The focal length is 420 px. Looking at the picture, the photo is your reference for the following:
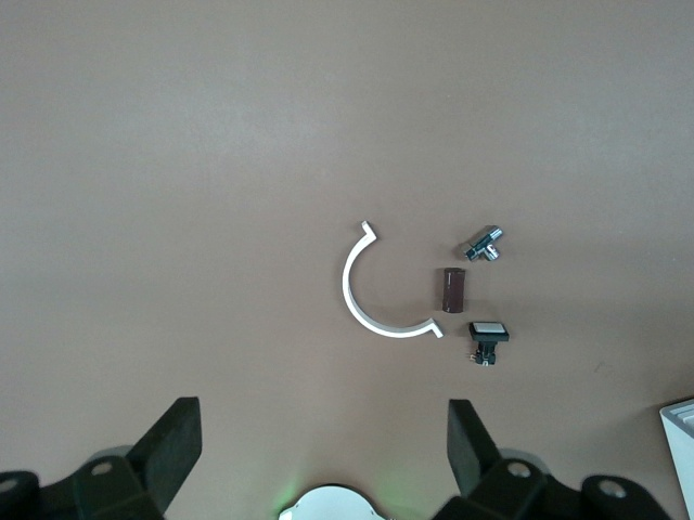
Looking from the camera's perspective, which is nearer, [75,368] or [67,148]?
[67,148]

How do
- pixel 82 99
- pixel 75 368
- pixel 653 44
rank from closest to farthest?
pixel 653 44 < pixel 82 99 < pixel 75 368

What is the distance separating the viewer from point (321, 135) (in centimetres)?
58.5

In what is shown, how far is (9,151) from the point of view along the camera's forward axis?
0.621 metres

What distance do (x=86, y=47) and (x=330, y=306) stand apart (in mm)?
502

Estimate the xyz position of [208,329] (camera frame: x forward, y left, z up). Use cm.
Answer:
(65.8, 22.2, -10.2)

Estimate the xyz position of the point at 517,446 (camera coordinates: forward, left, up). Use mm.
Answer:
(662, -266, -289)

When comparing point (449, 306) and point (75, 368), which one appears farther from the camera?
point (75, 368)

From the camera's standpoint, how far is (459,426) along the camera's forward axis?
13.5 cm

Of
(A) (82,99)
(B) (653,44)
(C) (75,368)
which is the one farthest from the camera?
(C) (75,368)

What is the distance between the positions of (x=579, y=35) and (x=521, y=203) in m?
0.222

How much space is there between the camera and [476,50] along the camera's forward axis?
0.547m

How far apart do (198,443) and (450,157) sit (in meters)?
0.512

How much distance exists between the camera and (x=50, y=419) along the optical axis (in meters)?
0.714

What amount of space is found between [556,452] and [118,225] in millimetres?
766

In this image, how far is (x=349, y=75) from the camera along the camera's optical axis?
1.855 ft

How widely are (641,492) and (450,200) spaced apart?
1.704 ft

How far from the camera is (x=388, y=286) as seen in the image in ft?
2.044

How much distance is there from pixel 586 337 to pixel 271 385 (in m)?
0.485

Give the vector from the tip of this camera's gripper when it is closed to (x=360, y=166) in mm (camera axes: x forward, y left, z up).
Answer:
(425, -24, 200)

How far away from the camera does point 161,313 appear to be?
25.93 inches

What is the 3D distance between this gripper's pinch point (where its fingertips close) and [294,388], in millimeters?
529

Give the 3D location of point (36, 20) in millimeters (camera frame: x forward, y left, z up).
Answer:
(579, 435, 339)

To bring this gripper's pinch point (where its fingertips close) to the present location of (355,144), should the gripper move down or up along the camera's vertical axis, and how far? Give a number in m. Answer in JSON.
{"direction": "up", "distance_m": 0.229}

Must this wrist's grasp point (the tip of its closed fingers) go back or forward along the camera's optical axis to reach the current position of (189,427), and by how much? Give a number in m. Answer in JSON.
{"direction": "back", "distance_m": 0.023}

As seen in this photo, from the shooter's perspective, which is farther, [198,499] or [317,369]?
[198,499]

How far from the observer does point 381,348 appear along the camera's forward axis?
0.644 meters
